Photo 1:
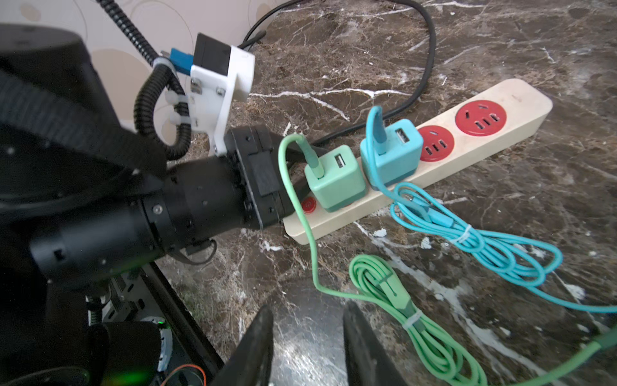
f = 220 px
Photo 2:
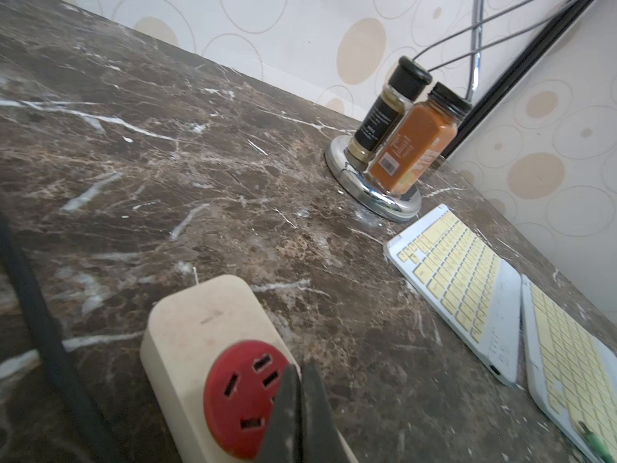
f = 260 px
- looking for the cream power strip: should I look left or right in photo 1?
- Right
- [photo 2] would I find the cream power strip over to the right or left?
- Left
